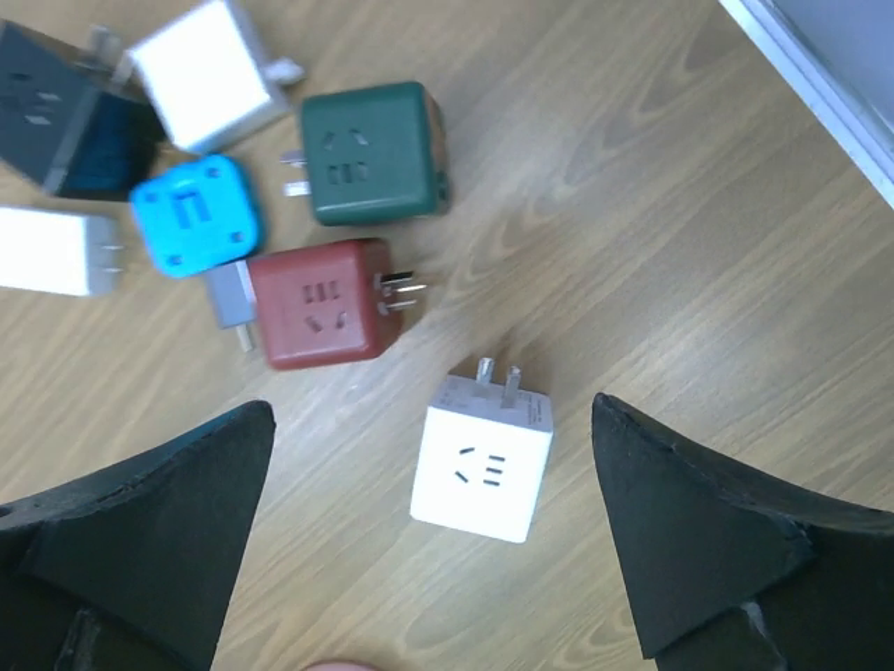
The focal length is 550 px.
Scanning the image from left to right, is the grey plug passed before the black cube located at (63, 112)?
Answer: No
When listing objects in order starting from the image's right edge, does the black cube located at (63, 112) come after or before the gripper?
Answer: After
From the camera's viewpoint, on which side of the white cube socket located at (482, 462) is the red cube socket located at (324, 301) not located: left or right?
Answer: Right
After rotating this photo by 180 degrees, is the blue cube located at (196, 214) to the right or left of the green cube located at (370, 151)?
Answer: Right
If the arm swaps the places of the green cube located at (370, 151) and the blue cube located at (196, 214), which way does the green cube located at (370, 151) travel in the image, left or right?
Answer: Left
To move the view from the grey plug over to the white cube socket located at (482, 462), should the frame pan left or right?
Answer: Right
